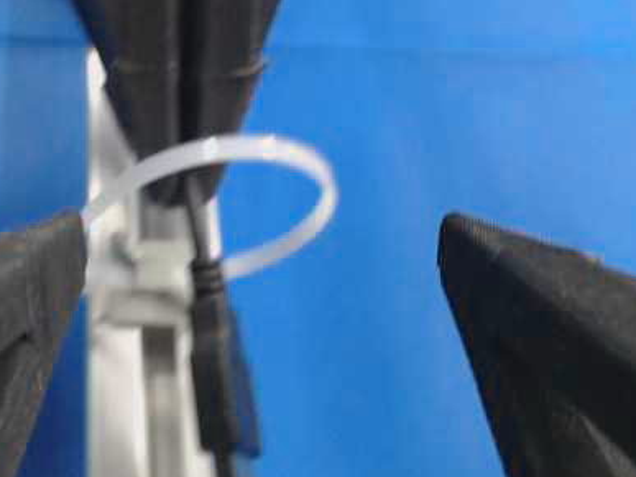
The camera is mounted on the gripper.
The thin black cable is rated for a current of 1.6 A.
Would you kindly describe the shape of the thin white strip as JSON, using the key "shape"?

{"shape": "curved loop"}

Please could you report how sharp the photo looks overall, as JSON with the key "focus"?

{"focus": "blurry"}

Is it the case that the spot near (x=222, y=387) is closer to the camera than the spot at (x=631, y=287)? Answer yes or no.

No.

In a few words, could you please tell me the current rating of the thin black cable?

1.6 A

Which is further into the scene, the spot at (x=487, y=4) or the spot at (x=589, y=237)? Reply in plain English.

The spot at (x=487, y=4) is further.

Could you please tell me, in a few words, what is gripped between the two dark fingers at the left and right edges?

Nothing appears to be gripped

